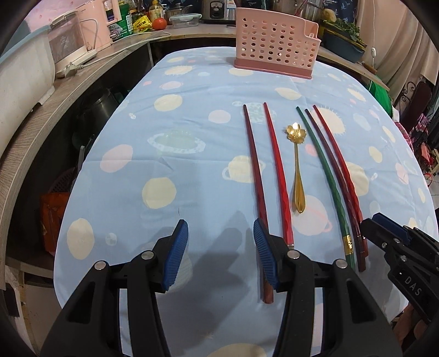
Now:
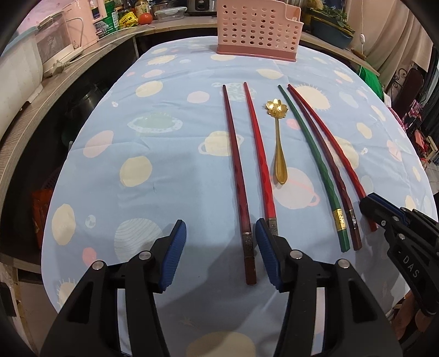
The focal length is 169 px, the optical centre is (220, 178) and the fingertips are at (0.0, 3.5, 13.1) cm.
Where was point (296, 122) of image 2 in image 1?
[313, 147]
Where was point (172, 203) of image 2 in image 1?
[198, 228]
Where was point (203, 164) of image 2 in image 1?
[228, 191]
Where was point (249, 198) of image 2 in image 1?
[270, 226]
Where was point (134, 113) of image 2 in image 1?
[154, 128]
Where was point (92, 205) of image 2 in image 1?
[111, 222]
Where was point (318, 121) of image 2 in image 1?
[333, 145]
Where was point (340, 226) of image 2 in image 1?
[348, 251]
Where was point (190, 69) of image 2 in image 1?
[210, 84]
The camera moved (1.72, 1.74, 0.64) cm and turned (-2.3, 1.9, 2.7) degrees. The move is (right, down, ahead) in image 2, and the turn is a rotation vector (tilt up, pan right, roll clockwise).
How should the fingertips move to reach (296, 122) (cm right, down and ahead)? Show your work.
Same point in image 1: (313, 147)
Lens distortion: too large to triangulate
Estimated depth ≈ 18.4 cm
Right of the camera ≈ 9.4 cm
Down from the camera ≈ -6.9 cm
Offset = (right, down, depth) − fingertips = (9.4, -6.9, 18.4) − (0.0, 3.5, 13.1) = (9.4, -10.4, 5.3) cm
Between the fingers? no
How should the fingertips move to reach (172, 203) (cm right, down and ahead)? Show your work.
Same point in image 1: (198, 228)
Lens distortion: small
Without the rotation = (198, 228) rotated by (2.3, -1.9, -2.7) degrees = (195, 222)
Parallax in x = 195 − 172 = 23 px
Pixels from centre = 195 − 220 = -25 px
Depth = (focal length × move right − pixels from centre × move ahead) / parallax = (169 × 1.72 − (-25) × 0.64) / 23 = (290.68 − (-16)) / 23 = 306.68 / 23 = 13.3 cm
Right of the camera = (x − centre x) × depth / focal length = (172 − 220) × 13.3 / 169 = -3.8 cm
Down from the camera = (y − centre y) × depth / focal length = (203 − 178) × 13.3 / 169 = 2.0 cm
Offset = (right, down, depth) − fingertips = (-3.8, 2.0, 13.3) − (0.0, 3.5, 13.1) = (-3.8, -1.5, 0.2) cm
Between the fingers? maybe
